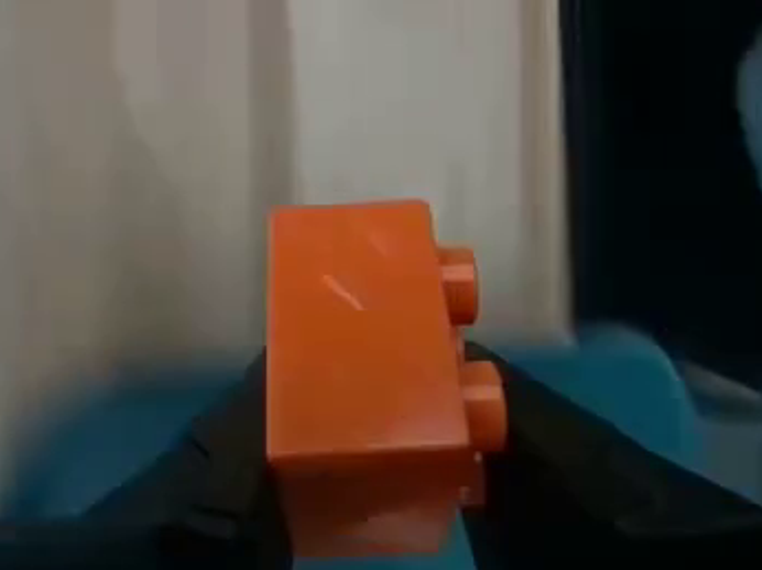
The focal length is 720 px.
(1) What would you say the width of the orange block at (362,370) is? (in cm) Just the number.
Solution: 3
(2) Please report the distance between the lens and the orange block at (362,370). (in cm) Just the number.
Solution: 8
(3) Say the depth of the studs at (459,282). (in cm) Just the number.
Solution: 9
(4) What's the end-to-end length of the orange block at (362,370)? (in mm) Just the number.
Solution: 44
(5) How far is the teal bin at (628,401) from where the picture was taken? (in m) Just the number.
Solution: 0.22
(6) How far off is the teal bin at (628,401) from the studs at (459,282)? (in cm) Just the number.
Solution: 16
